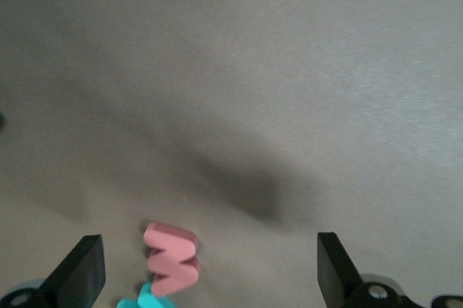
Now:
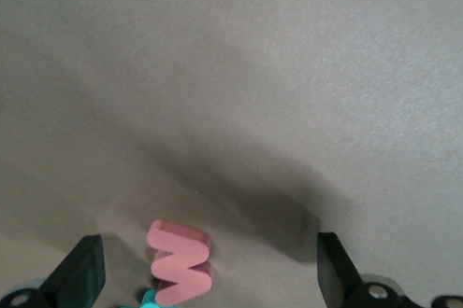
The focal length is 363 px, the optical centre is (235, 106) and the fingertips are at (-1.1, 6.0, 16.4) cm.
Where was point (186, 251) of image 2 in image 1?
[176, 249]
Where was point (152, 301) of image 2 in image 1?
[149, 291]
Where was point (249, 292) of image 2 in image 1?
[231, 283]
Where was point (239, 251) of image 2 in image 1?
[224, 246]
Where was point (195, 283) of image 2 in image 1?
[184, 276]
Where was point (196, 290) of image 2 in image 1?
[186, 282]
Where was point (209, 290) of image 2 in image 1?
[196, 282]
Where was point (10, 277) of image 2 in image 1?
[14, 274]
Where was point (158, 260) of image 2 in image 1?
[153, 257]
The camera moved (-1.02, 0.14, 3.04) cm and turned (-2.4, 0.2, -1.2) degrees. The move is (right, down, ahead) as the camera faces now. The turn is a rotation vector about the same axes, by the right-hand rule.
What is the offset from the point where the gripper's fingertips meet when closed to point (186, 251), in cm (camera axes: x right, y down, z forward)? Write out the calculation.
Same point in image 1: (176, 249)
Lens distortion: small, but there's too little parallax to triangulate reliably
Depth by eye ≈ 14.3 cm
Right of the camera = (x − centre x) × depth ÷ focal length = (186 − 235) × 14.3 ÷ 363 = -1.9 cm
Down from the camera = (y − centre y) × depth ÷ focal length = (251 − 106) × 14.3 ÷ 363 = 5.7 cm
From the fingertips = (right, down, depth) − fingertips = (-1.9, 5.7, 14.3) − (-1.1, 6.0, 16.4) = (-0.8, -0.3, -2.1) cm
Would the fingertips close on that exact spot? yes
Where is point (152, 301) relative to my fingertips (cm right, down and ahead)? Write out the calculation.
Same point in image 1: (149, 291)
Lens distortion: small
Corrected for the turn = (149, 291) rotated by (2.4, -0.2, 1.2) degrees = (146, 271)
Shift in y = 271 − 301 = -30 px
Pixels from centre = 271 − 106 = 165 px
Depth = (focal length × move down − pixels from centre × move ahead) ÷ shift = (363 × 0.14 − 165 × 3.04) ÷ (-30) = (50.82 − 501.6) ÷ (-30) = -450.78 ÷ (-30) = 15.0 cm
Right of the camera = (x − centre x) × depth ÷ focal length = (152 − 235) × 15.0 ÷ 363 = -3.4 cm
Down from the camera = (y − centre y) × depth ÷ focal length = (301 − 106) × 15.0 ÷ 363 = 8.1 cm
From the fingertips = (right, down, depth) − fingertips = (-3.4, 8.1, 15.0) − (-1.1, 6.0, 16.4) = (-2.3, 2.1, -1.4) cm
Would the fingertips close on that exact spot? no
